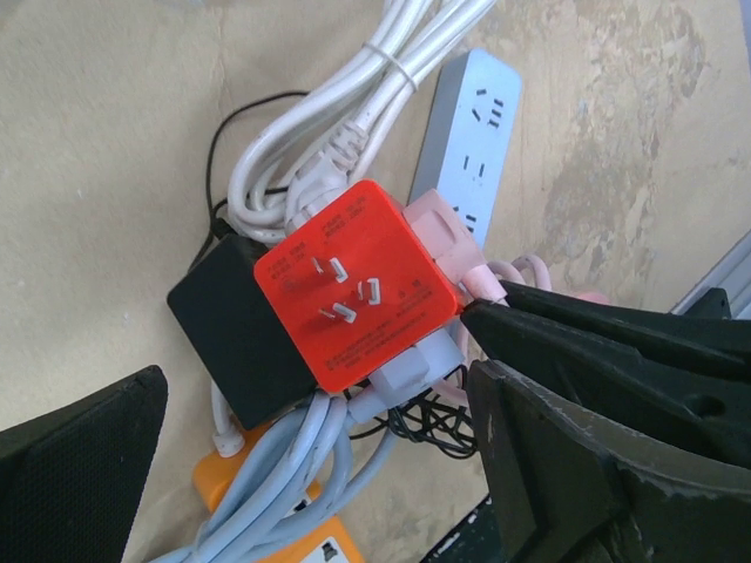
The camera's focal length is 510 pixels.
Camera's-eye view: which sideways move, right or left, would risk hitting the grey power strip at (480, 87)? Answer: right
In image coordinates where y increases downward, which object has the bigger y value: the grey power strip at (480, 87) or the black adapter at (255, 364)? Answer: the black adapter
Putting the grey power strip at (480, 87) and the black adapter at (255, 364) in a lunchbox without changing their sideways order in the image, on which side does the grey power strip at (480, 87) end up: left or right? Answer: right
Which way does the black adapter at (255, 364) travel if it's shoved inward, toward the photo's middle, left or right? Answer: right
